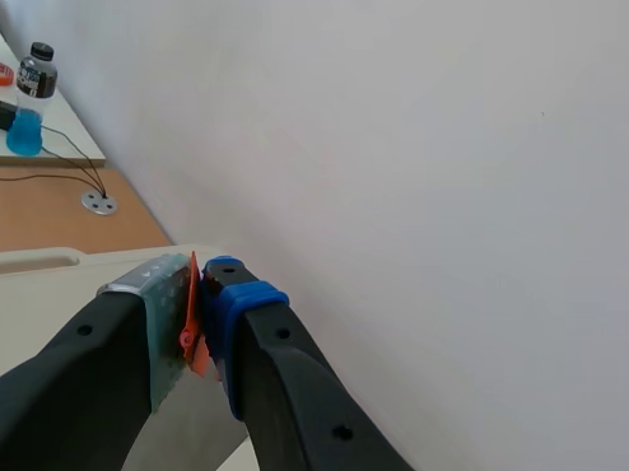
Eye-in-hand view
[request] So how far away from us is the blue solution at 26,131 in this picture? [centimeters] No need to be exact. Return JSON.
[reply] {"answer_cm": 100}
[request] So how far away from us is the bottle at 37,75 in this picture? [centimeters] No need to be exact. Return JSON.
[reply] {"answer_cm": 91}
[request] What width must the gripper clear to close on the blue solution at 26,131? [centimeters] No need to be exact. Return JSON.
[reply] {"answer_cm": 6}
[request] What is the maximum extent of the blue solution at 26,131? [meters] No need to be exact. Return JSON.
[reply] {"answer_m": 0.09}
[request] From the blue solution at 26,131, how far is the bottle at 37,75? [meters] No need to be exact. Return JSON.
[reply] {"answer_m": 0.13}
